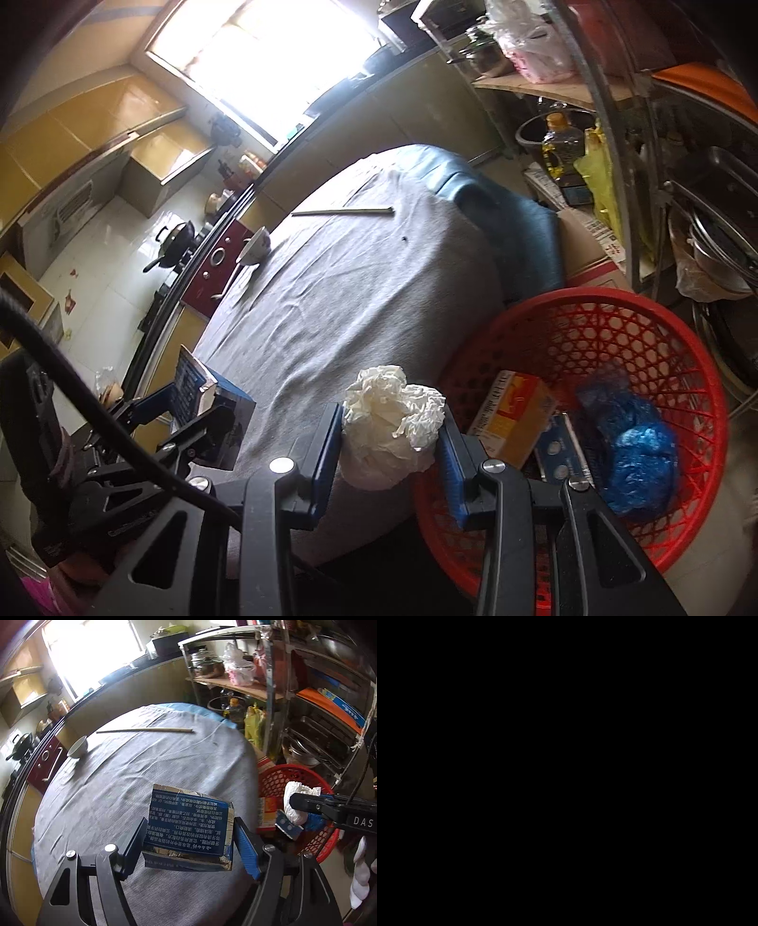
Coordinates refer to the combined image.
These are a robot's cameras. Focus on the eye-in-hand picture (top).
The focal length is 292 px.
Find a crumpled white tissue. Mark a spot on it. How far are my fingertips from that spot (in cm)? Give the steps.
Where the fingertips would meet: at (386, 413), depth ≈ 12.9 cm
Crumpled white tissue: at (394, 427), depth ≈ 11.0 cm
Forward = object depth − fingertip depth = 11.0 − 12.9 = -1.9 cm
Right of the fingertips ≈ 0.3 cm
Down from the fingertips ≈ 0.0 cm
Distance = √(forward² + right² + down²) = √((-1.9)² + 0.3² + 0.0²) = 1.9 cm
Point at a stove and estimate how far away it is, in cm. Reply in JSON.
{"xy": [212, 273], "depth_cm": 104.5}
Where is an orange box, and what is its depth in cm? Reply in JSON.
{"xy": [512, 418], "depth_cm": 21.0}
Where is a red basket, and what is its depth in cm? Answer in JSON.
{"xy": [615, 332], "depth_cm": 18.8}
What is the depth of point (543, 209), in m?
0.38
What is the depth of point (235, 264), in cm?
116.6
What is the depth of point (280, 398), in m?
0.29
